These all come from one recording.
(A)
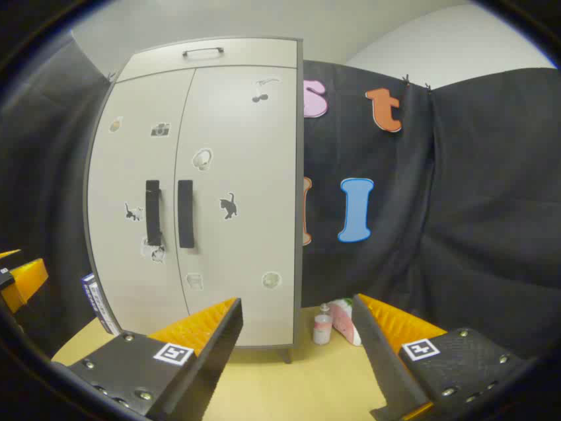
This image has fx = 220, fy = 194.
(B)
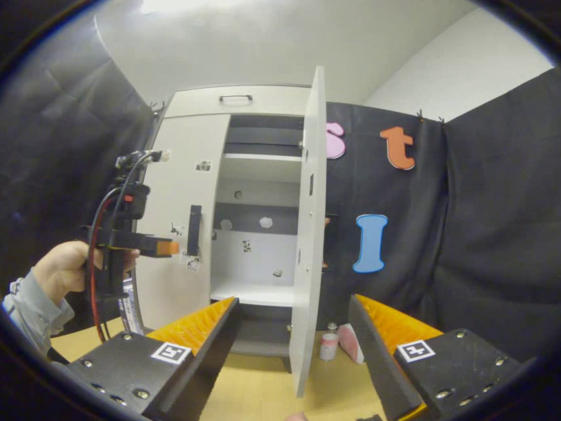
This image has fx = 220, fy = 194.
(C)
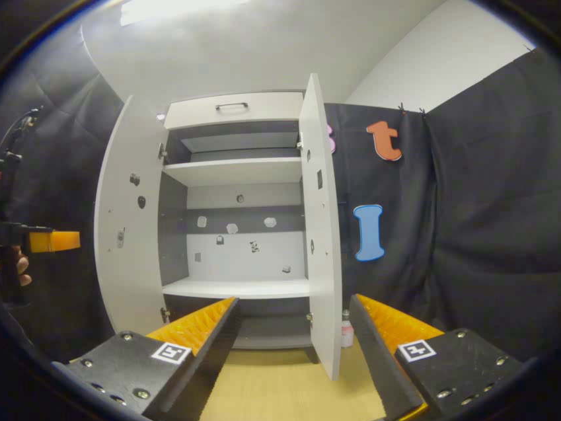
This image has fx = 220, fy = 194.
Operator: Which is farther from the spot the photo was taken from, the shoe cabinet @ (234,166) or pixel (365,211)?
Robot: Pixel (365,211).
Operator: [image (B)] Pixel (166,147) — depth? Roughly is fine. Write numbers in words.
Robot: Five hundred seventy-one millimetres.
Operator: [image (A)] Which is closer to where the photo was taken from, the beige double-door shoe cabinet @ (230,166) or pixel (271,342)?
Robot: The beige double-door shoe cabinet @ (230,166).
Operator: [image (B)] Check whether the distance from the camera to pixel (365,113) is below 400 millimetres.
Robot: No.
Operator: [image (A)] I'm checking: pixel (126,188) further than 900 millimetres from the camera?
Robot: No.
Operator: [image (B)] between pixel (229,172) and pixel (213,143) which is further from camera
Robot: Pixel (229,172).
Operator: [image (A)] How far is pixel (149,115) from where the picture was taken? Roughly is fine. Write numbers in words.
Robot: Three hundred ninety-two millimetres.
